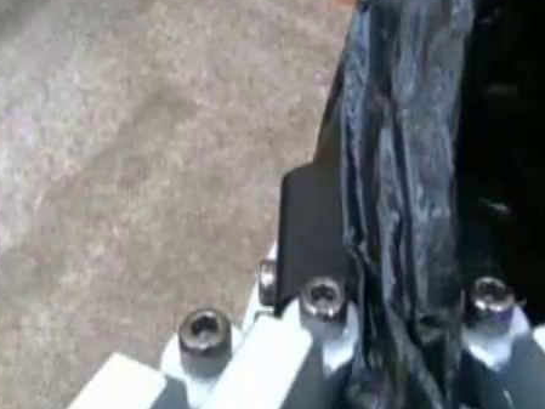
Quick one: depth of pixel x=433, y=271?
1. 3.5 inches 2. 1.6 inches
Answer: 1
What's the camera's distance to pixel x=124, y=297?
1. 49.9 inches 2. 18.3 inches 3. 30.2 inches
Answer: 2
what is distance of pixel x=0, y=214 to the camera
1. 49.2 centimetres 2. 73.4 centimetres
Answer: 1
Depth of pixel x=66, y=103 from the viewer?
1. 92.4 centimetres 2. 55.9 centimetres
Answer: 2
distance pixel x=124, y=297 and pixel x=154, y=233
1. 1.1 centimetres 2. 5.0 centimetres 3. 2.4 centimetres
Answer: 2
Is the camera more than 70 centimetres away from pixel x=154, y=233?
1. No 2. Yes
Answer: 1
